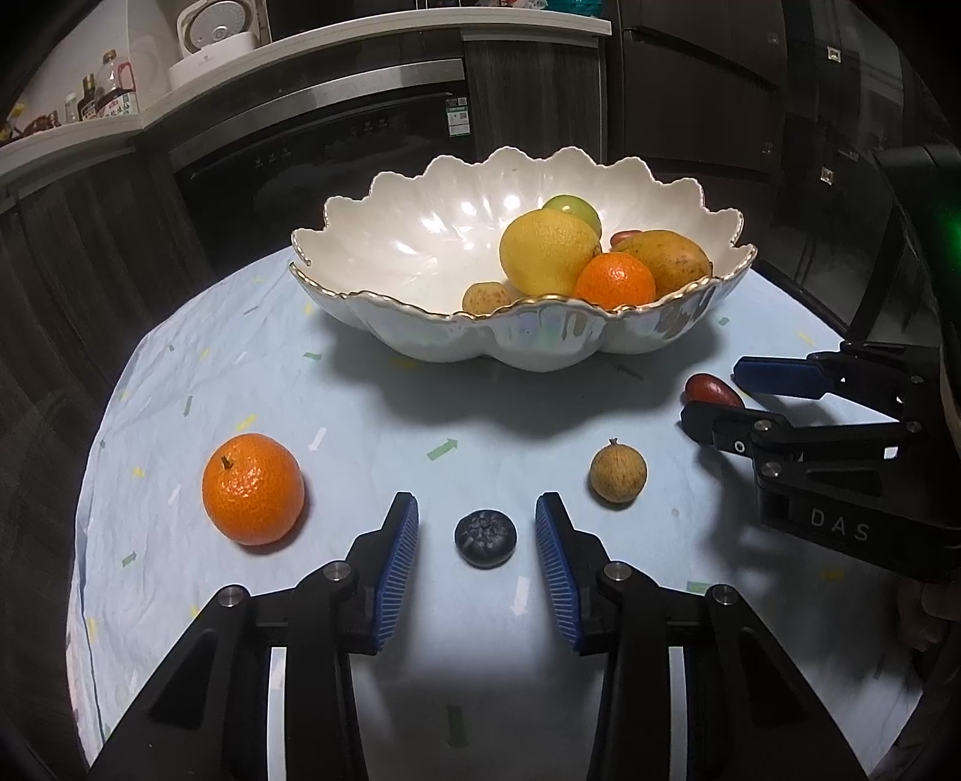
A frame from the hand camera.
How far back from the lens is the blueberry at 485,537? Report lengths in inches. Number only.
4.8
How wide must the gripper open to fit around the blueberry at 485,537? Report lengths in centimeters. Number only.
2.2
